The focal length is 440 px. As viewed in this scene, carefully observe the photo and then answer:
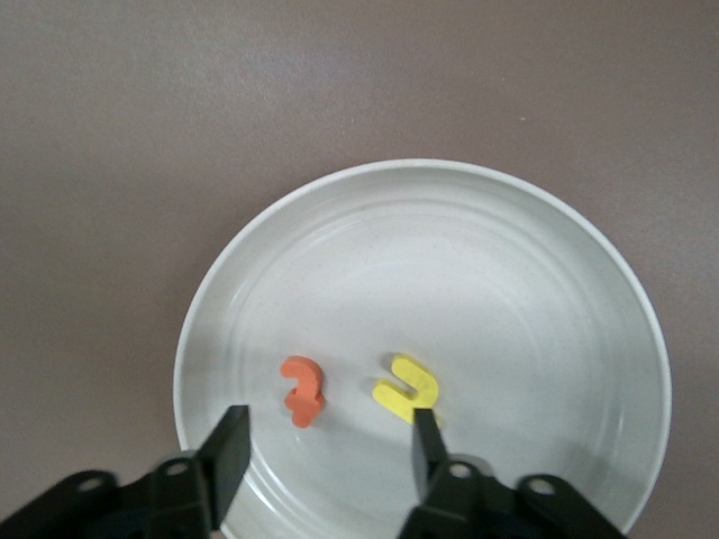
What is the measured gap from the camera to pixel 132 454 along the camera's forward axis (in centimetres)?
21.6

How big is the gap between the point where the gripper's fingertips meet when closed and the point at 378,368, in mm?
39

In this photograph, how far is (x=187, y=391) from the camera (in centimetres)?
18.5

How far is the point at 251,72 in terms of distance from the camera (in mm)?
188

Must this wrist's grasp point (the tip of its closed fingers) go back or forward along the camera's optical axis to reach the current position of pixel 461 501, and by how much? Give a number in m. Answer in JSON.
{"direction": "back", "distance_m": 0.063}

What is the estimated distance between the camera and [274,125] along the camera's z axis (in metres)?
0.191

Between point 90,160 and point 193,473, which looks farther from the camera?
point 90,160

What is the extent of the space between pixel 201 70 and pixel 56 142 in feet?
0.251

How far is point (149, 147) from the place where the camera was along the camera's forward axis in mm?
196

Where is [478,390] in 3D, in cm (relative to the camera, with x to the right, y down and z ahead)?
(5.1, 5.3, 19.3)

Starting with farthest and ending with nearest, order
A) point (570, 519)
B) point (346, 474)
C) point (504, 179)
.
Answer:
1. point (346, 474)
2. point (504, 179)
3. point (570, 519)

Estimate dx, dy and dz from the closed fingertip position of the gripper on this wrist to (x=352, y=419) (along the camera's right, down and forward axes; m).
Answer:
(0.006, 0.008, 0.035)

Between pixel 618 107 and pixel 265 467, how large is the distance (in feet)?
0.730

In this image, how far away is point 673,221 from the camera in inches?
7.24

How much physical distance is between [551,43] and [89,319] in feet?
0.798

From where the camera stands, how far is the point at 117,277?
0.205m

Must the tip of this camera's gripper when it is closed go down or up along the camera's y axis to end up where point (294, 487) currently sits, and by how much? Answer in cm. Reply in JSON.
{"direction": "down", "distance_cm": 4.3}

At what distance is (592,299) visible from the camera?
17.6 cm

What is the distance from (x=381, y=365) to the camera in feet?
0.640

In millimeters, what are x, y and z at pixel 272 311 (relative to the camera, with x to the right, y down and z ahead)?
(-40, 18, 193)

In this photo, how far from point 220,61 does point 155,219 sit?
0.077 m

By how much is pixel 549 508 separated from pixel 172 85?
0.209 m

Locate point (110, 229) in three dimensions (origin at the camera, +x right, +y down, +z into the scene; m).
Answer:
(-0.118, -0.019, 0.202)

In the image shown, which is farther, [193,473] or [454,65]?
[454,65]

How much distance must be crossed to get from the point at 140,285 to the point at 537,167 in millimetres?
188

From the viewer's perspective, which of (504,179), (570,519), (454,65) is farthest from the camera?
(454,65)
